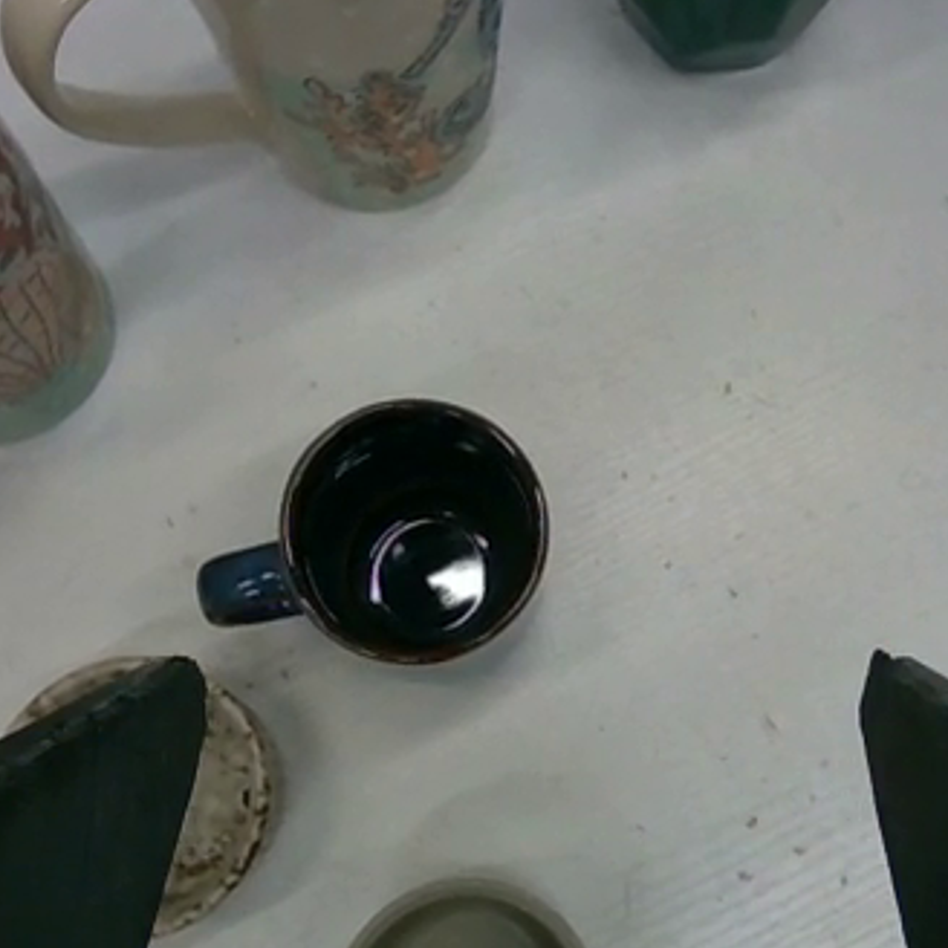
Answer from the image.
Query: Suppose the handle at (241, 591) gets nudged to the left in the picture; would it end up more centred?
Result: no
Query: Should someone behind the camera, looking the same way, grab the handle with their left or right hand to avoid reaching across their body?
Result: left
